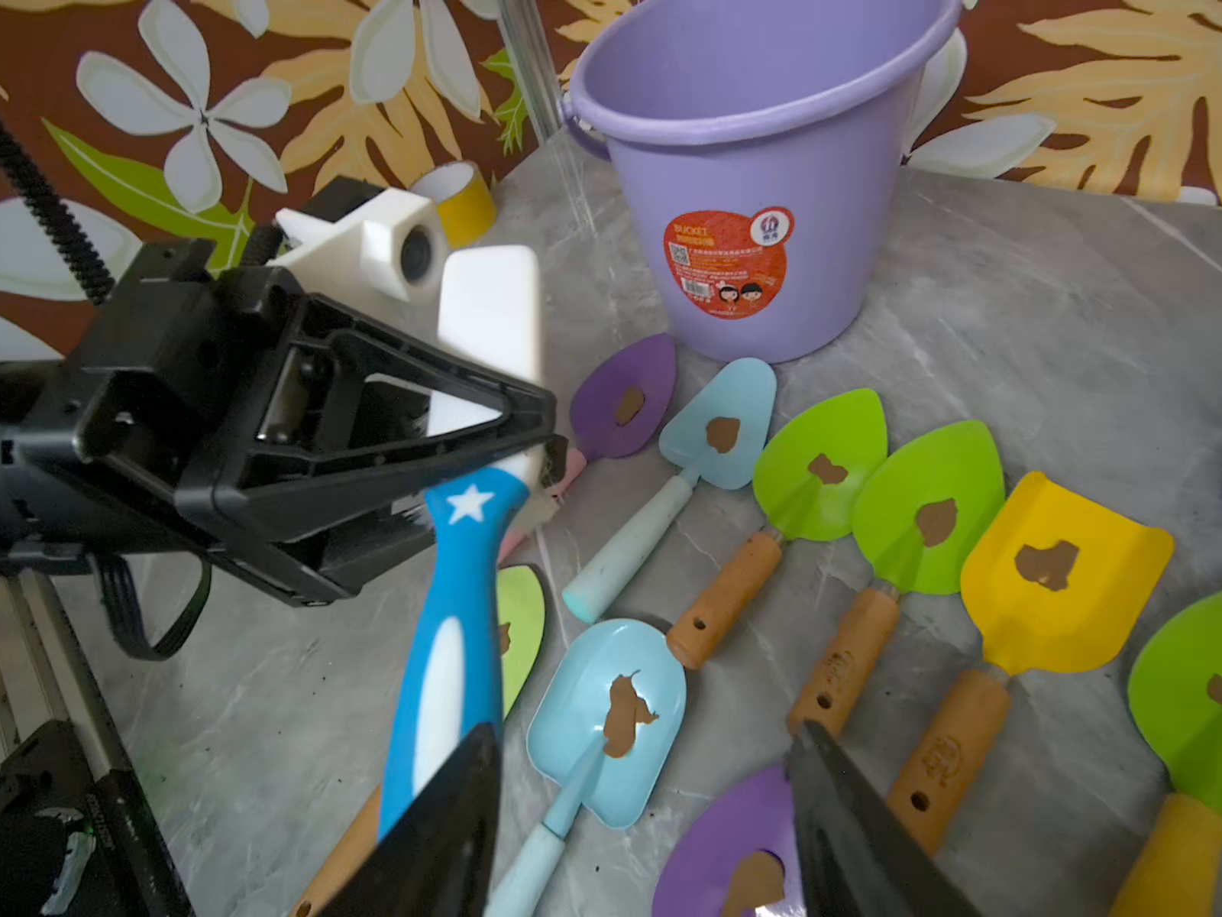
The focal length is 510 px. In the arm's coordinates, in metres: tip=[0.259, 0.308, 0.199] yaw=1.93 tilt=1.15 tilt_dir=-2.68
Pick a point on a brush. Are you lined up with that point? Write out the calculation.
Brush: at (459, 603)
Going straight down, the gripper lands at: (735, 835)
Offset right in the picture: about -0.044 m
Offset up in the picture: about 0.030 m
Picture right, in the arm's axes = (cos(yaw), sin(yaw)) = (cos(1.93), sin(1.93)) = (-0.352, 0.936)
Picture up, in the arm's axes = (-sin(yaw), cos(yaw)) = (-0.936, -0.352)
Move = offset right * picture right + offset up * picture up = -0.044 * (-0.352, 0.936) + 0.030 * (-0.936, -0.352) = (-0.013, -0.052) m
Target = tip + move = (0.259, 0.308) + (-0.013, -0.052) = (0.246, 0.256) m
Distance to move = sqrt((-0.013)^2 + (-0.052)^2) = 0.054 m
Lined up (within 0.02 m)? 0.054 >= 0.02, so no
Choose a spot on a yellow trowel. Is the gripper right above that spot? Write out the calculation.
Yellow trowel: at (1077, 620)
Going straight down, the gripper lands at: (735, 835)
Offset right in the picture: about 0.171 m
Offset up in the picture: about 0.078 m
Picture right, in the arm's axes = (cos(yaw), sin(yaw)) = (cos(1.93), sin(1.93)) = (-0.352, 0.936)
Picture up, in the arm's axes = (-sin(yaw), cos(yaw)) = (-0.936, -0.352)
Move = offset right * picture right + offset up * picture up = 0.171 * (-0.352, 0.936) + 0.078 * (-0.936, -0.352) = (-0.133, 0.133) m
Target = tip + move = (0.259, 0.308) + (-0.133, 0.133) = (0.126, 0.441) m
Distance to move = sqrt((-0.133)^2 + 0.133^2) = 0.188 m
Lined up (within 0.02 m)? 0.188 >= 0.02, so no
